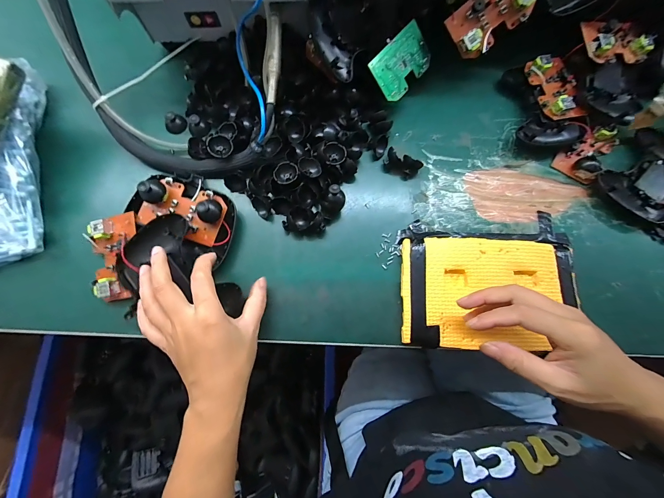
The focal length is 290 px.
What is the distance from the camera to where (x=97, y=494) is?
754 millimetres

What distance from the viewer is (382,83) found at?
345 mm

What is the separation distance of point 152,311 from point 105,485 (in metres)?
0.855

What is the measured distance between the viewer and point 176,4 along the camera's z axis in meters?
0.342

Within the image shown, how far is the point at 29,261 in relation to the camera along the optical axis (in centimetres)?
32.8

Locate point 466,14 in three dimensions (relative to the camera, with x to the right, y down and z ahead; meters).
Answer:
(0.157, -0.273, 0.334)

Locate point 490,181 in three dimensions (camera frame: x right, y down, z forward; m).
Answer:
(0.202, -0.086, 0.363)

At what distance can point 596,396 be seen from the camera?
212mm

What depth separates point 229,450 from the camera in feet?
0.796

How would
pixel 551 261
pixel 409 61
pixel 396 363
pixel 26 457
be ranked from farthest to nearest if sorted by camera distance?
pixel 26 457 > pixel 396 363 > pixel 409 61 > pixel 551 261

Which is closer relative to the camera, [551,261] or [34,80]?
[551,261]

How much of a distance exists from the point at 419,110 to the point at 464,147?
0.078 meters

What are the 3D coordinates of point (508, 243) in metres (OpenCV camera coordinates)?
(0.200, -0.007, 0.326)

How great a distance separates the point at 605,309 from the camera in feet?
1.086

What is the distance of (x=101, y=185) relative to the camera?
15.06 inches

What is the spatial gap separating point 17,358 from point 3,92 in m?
0.721

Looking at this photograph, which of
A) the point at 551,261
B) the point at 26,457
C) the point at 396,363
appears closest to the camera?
the point at 551,261

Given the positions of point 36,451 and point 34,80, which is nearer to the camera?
point 34,80

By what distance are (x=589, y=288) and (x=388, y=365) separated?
0.288 metres

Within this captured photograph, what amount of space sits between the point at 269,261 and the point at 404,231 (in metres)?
0.163

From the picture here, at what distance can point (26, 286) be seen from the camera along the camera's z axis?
0.324 meters

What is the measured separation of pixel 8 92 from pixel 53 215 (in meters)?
0.130
